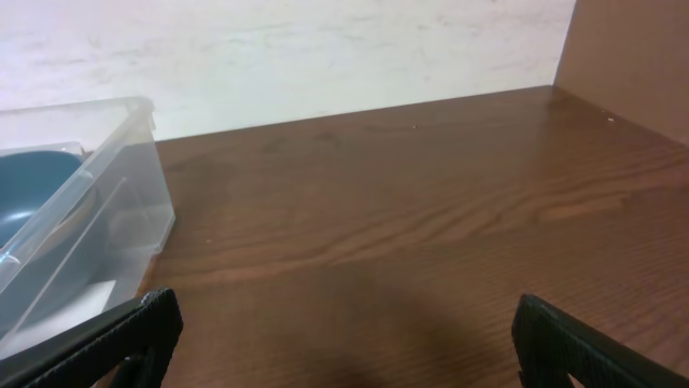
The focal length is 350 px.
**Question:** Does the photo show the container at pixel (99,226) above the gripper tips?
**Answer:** yes

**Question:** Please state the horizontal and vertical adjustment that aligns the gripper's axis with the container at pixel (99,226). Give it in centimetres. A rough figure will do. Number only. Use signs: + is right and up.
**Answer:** (-18, -6)

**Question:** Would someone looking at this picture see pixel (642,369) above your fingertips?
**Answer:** no

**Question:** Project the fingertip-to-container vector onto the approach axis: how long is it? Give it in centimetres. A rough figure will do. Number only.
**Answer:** 15

